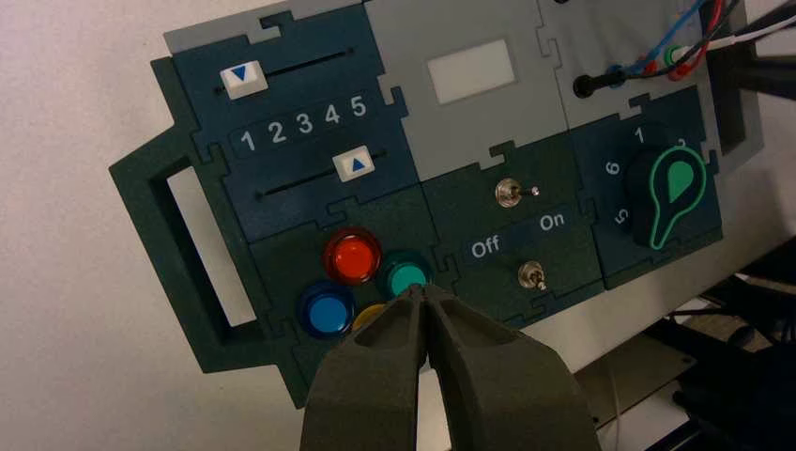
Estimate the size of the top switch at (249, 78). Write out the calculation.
Physical size ≈ 2.0 cm
Edge pixels: (224, 86), (263, 74)
Apparent size = √((263 - 224)² + (86 - 74)²) = 41 px
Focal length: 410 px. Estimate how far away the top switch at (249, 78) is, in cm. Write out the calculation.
Depth = focal length × physical size / apparent size = 410 × 2.0 / 41 = 20.0 cm
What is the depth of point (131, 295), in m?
0.284
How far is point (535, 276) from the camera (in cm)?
25.4
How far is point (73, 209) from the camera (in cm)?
27.0
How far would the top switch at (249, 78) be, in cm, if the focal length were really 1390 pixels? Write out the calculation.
Depth = focal length × physical size / apparent size = 1390 × 2.0 / 41 = 67.8 cm
